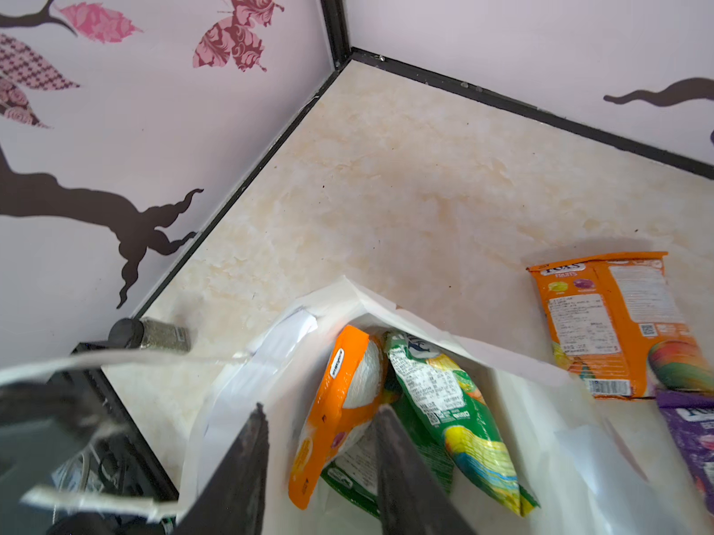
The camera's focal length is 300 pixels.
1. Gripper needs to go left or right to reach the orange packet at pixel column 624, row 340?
right
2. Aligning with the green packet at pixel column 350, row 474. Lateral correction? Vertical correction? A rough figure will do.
right 4 centimetres / down 25 centimetres
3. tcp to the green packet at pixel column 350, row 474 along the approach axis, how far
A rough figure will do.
12 centimetres
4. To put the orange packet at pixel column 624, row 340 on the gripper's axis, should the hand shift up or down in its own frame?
down
